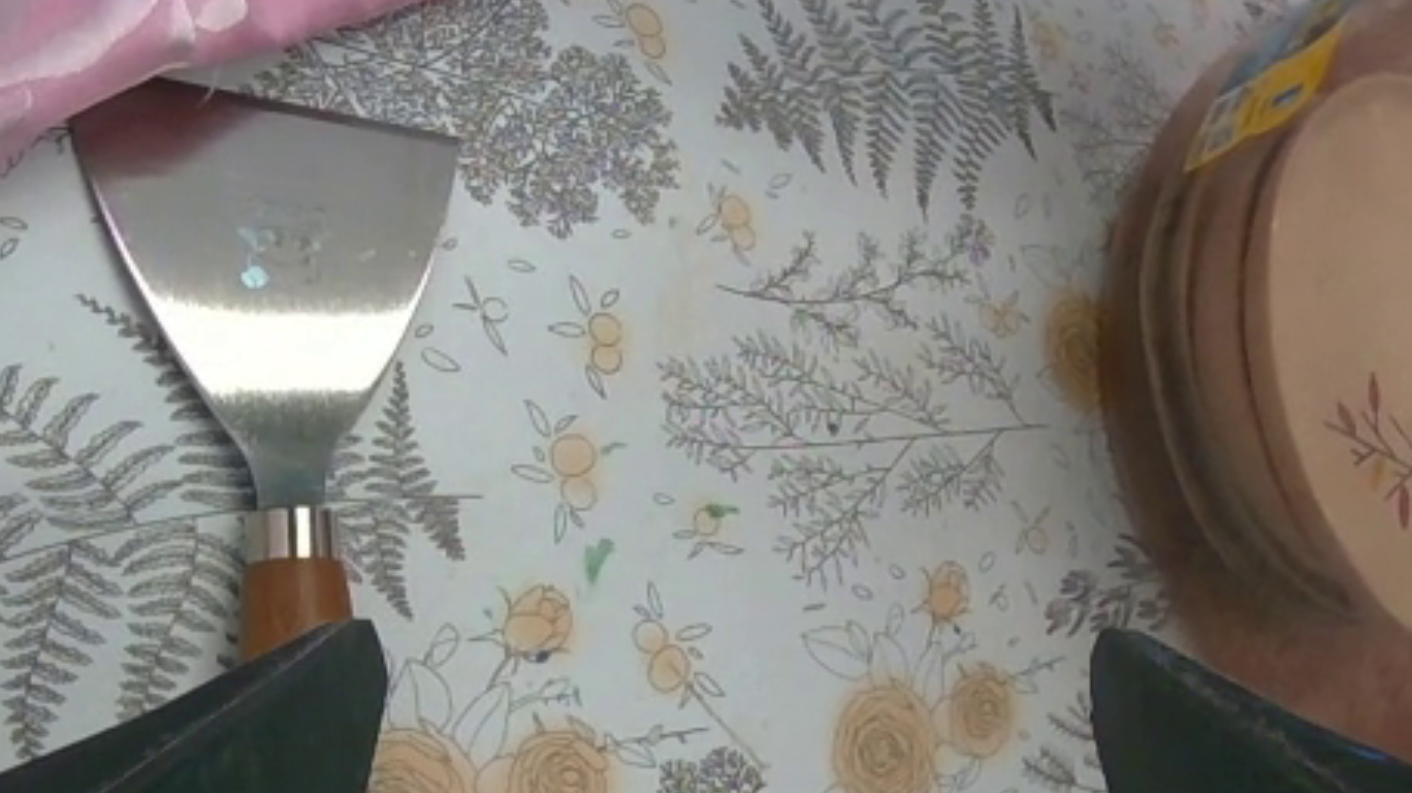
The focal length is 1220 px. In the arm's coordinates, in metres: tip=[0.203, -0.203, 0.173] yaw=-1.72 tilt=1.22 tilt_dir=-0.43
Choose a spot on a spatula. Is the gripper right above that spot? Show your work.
Spatula: at (277, 283)
Going straight down, the gripper lands at: (322, 725)
Offset right in the picture ≈ -0.022 m
Offset up in the picture ≈ 0.097 m
Picture right, in the arm's axes = (cos(yaw), sin(yaw)) = (cos(-1.72), sin(-1.72)) = (-0.149, -0.989)
Picture up, in the arm's axes = (-sin(yaw), cos(yaw)) = (0.989, -0.149)
Move = offset right · picture right + offset up · picture up = -0.022 · (-0.149, -0.989) + 0.097 · (0.989, -0.149) = (0.099, 0.007) m
Target = tip + move = (0.203, -0.203) + (0.099, 0.007) = (0.302, -0.196) m
Length of the move = √(0.099² + 0.007²) = 0.099 m
Lined up (within 0.02 m)? 0.099 ≥ 0.02, so no
